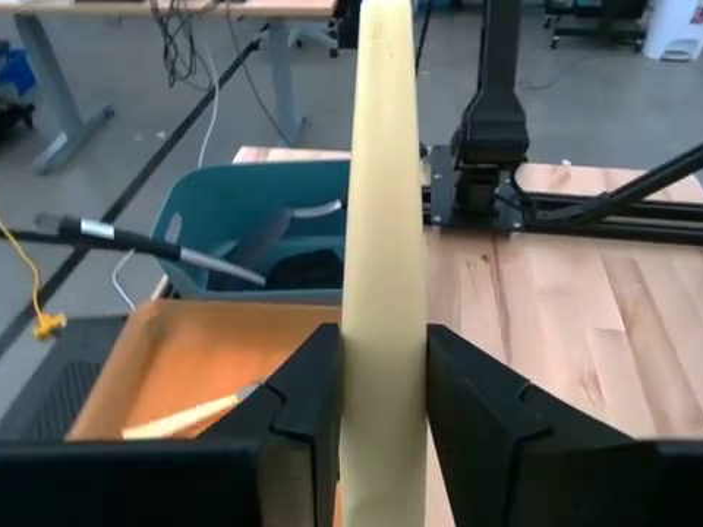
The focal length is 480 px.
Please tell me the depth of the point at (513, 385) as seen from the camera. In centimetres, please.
7.3

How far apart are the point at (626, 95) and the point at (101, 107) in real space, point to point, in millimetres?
3193

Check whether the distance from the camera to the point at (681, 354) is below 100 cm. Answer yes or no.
Yes.

